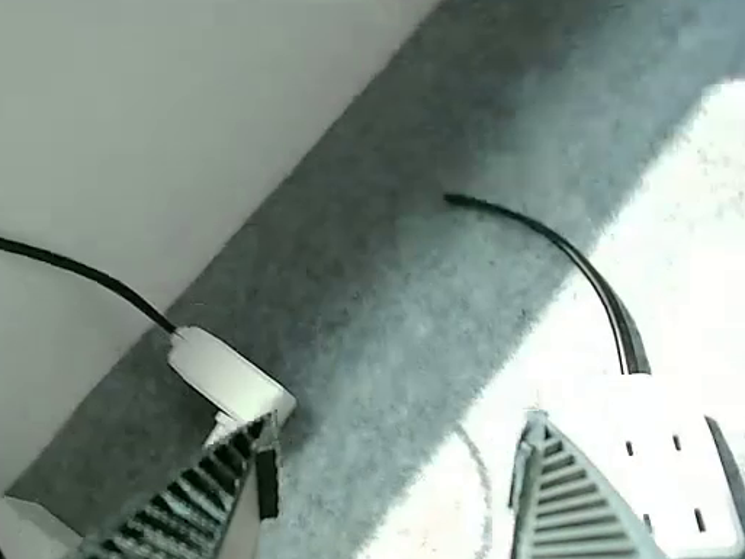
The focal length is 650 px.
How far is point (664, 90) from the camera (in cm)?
26.8
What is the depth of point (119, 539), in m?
0.093
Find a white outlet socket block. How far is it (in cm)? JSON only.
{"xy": [646, 437], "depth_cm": 18.4}
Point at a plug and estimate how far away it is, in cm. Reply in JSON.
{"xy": [227, 379], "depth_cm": 25.0}
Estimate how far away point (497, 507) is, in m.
0.213
